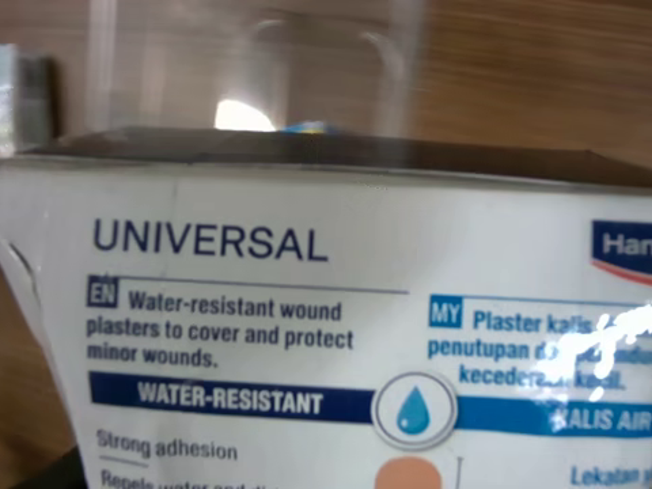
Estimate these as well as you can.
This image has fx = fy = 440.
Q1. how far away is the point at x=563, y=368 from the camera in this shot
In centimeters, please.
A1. 4.9 centimeters.

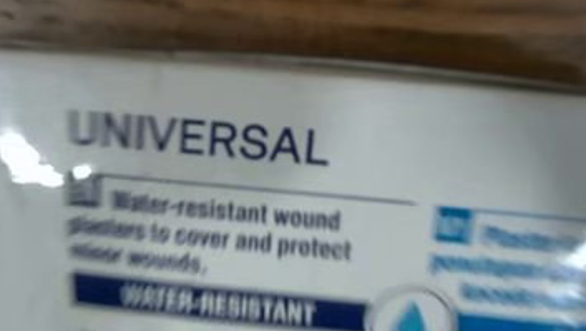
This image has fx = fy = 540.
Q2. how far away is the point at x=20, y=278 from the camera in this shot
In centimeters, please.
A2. 6.2 centimeters.

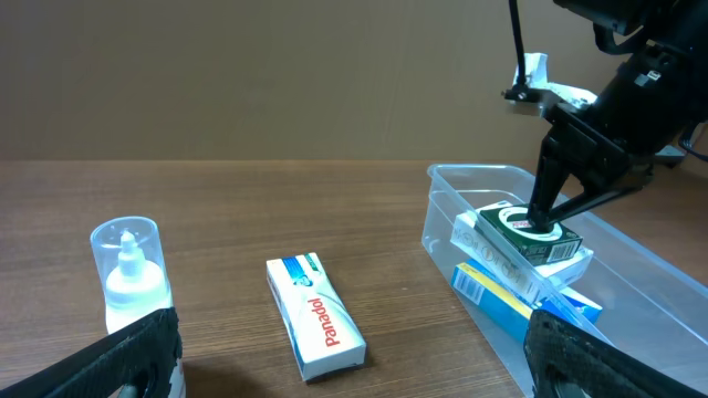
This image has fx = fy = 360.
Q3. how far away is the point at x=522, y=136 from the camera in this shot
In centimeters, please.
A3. 72.6 centimeters.

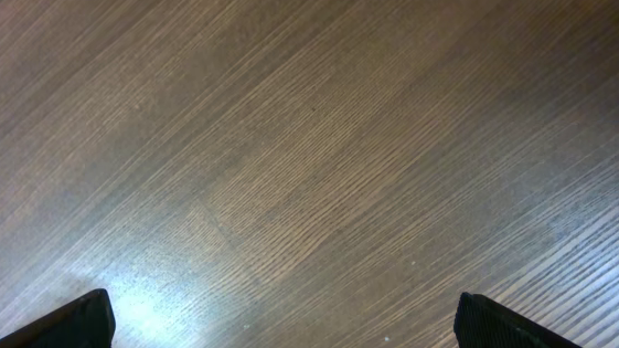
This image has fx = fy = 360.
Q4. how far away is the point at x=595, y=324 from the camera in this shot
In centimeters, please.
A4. 28.1 centimeters.

